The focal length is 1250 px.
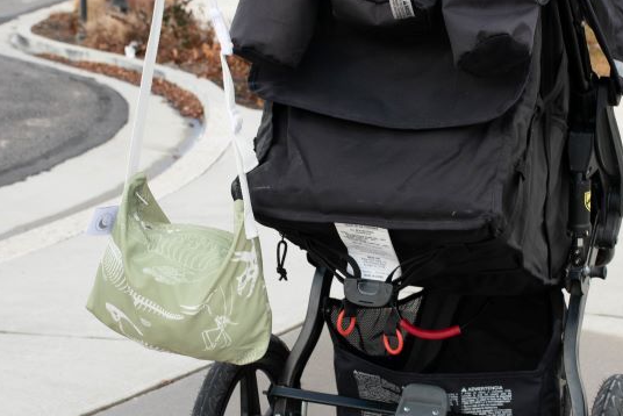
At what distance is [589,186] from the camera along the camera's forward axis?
3135mm

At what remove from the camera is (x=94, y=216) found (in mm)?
2914

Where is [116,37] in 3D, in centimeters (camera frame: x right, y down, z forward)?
(-226, -198, 1482)

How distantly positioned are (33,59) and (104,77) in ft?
4.64

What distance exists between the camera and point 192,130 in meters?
10.0

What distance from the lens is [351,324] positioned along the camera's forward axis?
3.22 meters

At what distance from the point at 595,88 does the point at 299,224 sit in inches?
35.2

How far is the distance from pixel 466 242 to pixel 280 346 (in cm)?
81

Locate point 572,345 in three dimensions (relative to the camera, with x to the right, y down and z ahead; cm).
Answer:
(63, 33, 297)

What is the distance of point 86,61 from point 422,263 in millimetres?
11649

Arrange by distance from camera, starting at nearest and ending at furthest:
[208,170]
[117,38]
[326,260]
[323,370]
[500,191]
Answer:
[500,191] < [326,260] < [323,370] < [208,170] < [117,38]

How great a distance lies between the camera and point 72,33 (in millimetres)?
16386

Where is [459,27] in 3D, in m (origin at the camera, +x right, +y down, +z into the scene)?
(0.30, -0.37, 2.54)

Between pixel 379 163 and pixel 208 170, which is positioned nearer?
pixel 379 163

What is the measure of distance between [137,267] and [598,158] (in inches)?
48.0

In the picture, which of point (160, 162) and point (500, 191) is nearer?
point (500, 191)

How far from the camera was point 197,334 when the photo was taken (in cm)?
271

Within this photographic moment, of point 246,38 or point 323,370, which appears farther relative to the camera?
point 323,370

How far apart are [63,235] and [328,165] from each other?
157 inches

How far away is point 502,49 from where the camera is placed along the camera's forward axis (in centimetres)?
253

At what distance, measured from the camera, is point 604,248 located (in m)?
3.38

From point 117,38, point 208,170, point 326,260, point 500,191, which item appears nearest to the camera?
point 500,191

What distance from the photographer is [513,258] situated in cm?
271
